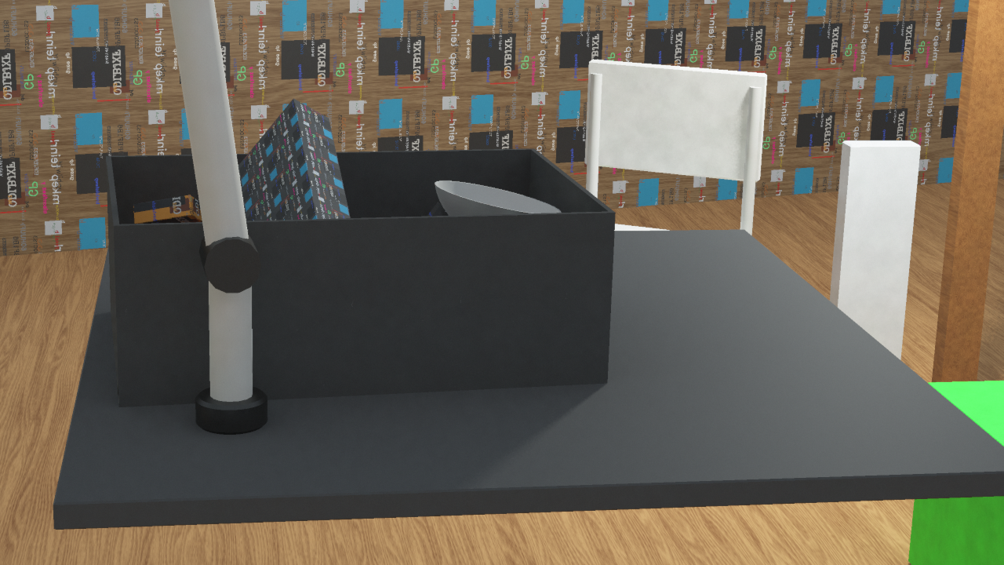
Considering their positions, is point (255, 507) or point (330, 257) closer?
point (255, 507)

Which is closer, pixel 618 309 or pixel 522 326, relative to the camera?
pixel 522 326

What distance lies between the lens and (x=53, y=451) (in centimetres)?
398.2

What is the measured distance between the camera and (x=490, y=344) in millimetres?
2183

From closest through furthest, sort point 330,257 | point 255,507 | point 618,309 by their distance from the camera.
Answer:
point 255,507, point 330,257, point 618,309

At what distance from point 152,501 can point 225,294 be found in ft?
0.881

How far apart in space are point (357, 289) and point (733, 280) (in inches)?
31.50

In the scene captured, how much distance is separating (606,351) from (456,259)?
232 mm

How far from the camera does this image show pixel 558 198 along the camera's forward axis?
2.404m

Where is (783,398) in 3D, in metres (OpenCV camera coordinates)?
(0.348, 0.143, 2.198)

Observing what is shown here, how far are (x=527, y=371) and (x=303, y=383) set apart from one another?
10.92 inches

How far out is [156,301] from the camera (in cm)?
207.2

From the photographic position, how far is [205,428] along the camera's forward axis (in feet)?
6.630

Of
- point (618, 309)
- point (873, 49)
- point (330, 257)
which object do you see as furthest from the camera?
point (873, 49)

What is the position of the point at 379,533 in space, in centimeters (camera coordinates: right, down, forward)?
(-24.8, 50.7, 359.9)

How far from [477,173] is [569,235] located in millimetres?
394

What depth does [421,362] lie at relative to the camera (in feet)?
7.115

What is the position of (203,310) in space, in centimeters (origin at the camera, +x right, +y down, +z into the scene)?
(-35.0, 3.3, 208.8)

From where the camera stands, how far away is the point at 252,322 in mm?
2106

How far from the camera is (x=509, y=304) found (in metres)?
2.175

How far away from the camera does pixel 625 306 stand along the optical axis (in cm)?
257.1

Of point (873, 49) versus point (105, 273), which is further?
point (873, 49)

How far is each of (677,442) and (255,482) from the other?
0.487 m
